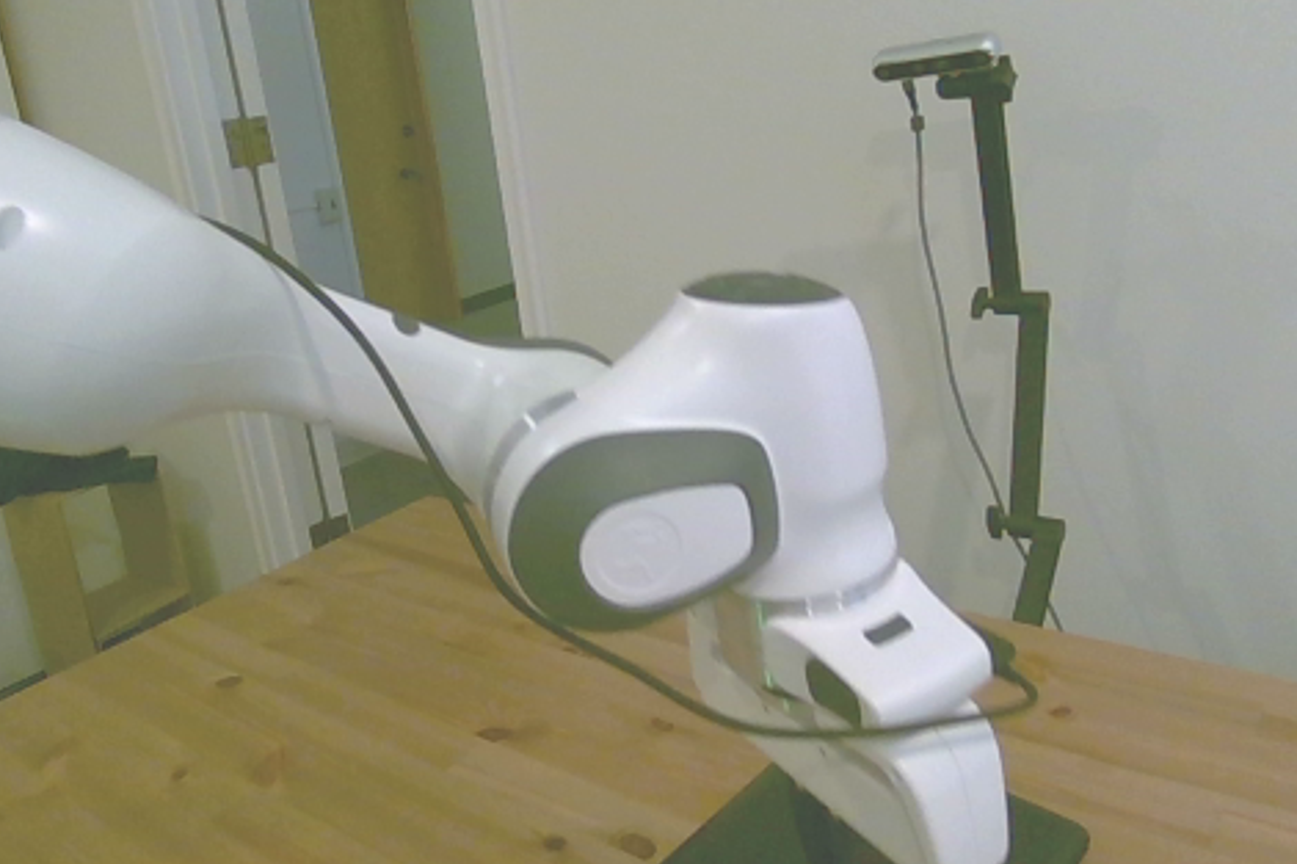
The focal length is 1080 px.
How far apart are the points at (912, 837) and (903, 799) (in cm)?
1.8
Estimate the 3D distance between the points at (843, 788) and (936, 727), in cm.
7.6
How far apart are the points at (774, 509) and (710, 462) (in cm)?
3.8
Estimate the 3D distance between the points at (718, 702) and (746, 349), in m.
0.248
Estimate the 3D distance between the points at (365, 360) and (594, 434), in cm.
13.0
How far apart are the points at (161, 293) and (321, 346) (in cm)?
11.8
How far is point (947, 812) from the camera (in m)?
0.432
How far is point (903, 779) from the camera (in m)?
0.434
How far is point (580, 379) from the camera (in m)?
0.487
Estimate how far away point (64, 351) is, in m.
0.347
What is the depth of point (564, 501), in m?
0.413
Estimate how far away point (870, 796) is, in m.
0.476
